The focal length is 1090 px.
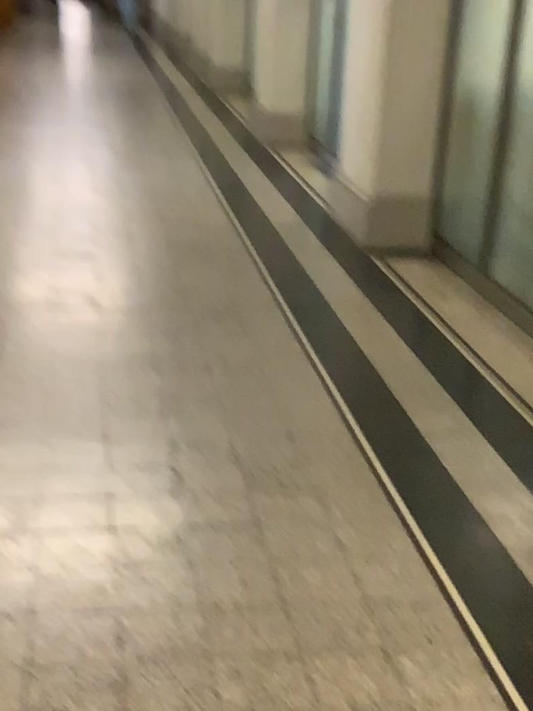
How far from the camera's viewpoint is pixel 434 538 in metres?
2.96

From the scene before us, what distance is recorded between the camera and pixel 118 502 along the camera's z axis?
120 inches

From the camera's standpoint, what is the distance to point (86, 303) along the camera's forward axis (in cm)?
474

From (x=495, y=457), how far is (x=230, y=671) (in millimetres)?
1443

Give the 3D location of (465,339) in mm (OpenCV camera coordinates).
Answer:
(834, -66, 4593)

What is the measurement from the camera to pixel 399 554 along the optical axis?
2857 millimetres

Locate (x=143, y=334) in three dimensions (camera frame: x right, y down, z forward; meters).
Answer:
(-0.50, -0.08, 4.42)

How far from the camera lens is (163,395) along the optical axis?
383 centimetres

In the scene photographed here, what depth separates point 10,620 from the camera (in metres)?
2.49

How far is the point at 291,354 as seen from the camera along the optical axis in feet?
14.0

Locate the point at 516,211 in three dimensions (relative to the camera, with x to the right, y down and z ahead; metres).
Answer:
(1.09, -0.63, 4.82)

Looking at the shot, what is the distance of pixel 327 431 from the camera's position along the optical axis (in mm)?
3579

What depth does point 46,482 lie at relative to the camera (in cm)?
316
